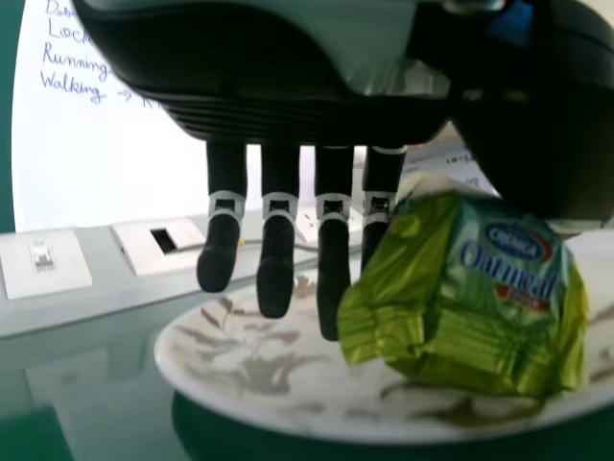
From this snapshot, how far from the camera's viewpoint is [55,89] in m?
0.366

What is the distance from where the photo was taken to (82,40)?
398mm

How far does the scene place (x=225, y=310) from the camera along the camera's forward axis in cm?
21.7

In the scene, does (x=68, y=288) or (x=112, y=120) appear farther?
(x=112, y=120)

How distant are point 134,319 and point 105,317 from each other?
36mm

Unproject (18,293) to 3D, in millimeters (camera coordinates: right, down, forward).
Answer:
(-249, 62, 253)

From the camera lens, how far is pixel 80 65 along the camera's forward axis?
0.395 metres

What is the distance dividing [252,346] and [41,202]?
32.9 cm

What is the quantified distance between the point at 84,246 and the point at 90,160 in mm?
119

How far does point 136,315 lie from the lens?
11.79 inches

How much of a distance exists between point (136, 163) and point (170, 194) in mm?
61

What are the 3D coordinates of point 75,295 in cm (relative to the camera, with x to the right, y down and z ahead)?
(-21.0, 6.6, 28.5)

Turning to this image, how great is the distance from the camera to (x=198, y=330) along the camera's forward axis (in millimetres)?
177

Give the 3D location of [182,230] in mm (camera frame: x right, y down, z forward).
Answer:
(-156, 12, 428)

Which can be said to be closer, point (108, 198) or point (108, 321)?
point (108, 321)

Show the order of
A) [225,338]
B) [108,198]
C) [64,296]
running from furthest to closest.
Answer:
[108,198] → [64,296] → [225,338]

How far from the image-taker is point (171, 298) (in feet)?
1.157

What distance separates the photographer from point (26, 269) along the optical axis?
0.274 metres

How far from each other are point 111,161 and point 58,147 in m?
0.071

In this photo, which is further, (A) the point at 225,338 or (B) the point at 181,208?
(B) the point at 181,208

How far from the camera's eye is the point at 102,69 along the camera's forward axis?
0.421 meters

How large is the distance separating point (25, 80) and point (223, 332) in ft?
1.286

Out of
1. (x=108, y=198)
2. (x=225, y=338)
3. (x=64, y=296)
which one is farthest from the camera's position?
(x=108, y=198)
